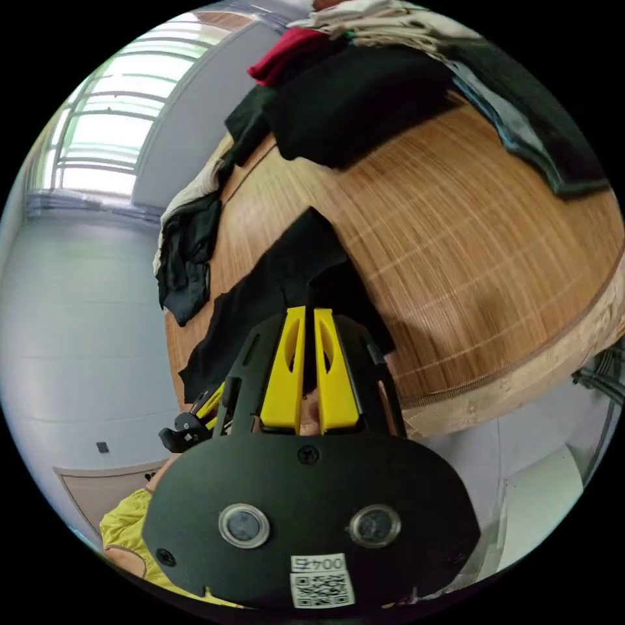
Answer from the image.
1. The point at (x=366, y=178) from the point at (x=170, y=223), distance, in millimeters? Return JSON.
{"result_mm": 848}
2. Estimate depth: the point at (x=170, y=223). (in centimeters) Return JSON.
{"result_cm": 60.4}
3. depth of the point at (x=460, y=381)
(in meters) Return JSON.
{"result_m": 0.169}
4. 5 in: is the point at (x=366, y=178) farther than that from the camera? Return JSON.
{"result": true}
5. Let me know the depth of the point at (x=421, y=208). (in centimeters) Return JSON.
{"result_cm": 19.7}
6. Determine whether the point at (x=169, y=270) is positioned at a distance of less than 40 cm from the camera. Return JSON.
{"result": false}
